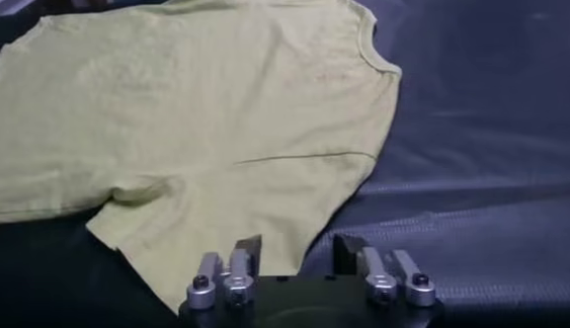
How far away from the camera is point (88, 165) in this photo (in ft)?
1.04

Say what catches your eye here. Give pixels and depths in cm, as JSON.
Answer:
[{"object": "sleeve", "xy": [180, 237], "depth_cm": 25.2}]

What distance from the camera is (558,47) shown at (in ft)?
1.19

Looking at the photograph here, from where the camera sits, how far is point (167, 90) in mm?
396

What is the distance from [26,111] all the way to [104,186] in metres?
0.21

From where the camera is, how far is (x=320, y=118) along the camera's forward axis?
325 mm

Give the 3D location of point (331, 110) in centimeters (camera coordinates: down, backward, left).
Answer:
(-5.3, -33.2, -4.6)

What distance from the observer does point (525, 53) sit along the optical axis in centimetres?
36.4

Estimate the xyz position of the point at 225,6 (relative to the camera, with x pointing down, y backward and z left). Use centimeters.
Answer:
(-25.9, -54.8, 9.9)

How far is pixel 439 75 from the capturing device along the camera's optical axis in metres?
0.36

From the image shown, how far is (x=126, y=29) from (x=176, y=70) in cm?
19.7

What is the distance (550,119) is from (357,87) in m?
0.17

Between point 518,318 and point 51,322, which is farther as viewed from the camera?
point 51,322

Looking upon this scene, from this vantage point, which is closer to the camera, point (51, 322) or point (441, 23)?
point (51, 322)

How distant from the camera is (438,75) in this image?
358 millimetres

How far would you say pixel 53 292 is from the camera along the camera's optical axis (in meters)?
0.24

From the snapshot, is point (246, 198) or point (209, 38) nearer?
point (246, 198)

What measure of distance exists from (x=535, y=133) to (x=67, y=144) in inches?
17.67
